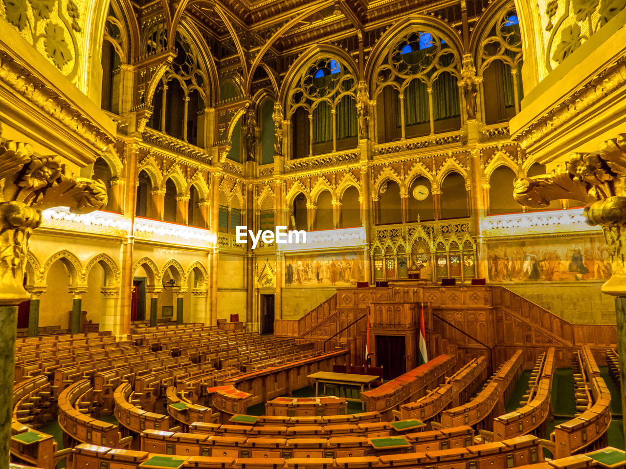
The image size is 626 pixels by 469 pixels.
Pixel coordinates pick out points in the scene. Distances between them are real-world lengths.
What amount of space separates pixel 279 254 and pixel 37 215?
18.7 m

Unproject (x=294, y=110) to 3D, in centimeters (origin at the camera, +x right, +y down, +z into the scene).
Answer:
(-92, -620, 2217)

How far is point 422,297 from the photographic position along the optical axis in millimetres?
14672

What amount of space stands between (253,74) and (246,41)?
162cm

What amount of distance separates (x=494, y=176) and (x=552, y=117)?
53.8ft

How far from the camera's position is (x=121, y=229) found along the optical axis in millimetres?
15938

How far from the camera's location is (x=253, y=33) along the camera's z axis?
20.5m

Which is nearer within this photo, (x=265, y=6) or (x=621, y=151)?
(x=621, y=151)

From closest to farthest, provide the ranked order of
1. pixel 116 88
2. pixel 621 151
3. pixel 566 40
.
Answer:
pixel 621 151 < pixel 566 40 < pixel 116 88

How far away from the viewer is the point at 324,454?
4250mm

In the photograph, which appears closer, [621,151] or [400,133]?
[621,151]

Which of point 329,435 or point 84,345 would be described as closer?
point 329,435

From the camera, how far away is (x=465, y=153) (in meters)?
18.0

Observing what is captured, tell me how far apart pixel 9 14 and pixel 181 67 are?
730 inches

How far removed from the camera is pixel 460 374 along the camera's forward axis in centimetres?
864

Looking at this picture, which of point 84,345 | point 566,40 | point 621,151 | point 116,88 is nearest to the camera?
point 621,151

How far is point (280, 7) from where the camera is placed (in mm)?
19484

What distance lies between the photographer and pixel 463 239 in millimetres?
17391

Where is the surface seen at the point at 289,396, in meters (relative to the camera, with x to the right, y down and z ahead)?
(-0.55, 3.81, 10.41)

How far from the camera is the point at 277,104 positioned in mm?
21781

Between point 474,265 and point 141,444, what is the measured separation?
14.8 metres

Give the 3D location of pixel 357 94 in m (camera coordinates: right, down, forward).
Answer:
(2.02, -6.42, 20.23)

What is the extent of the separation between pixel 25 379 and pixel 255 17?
17.7 meters
